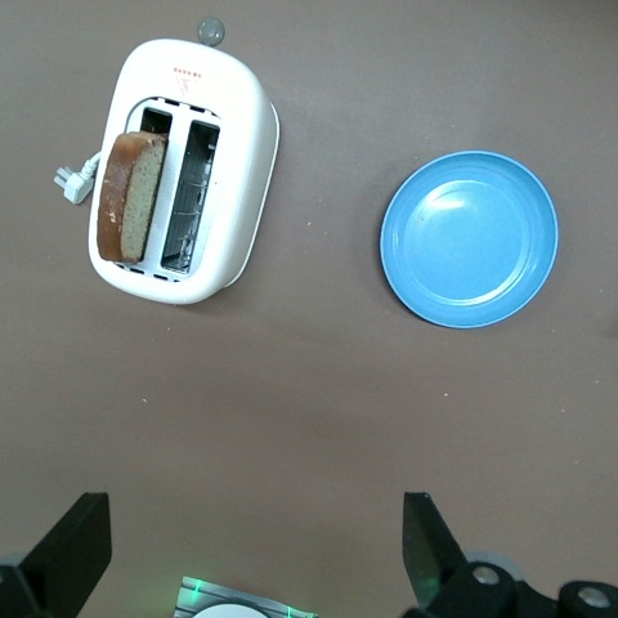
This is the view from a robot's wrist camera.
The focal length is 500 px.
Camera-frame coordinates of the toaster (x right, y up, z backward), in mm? (-84, 183, -407)
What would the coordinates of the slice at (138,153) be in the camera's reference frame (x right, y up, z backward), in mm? (-112, 118, -366)
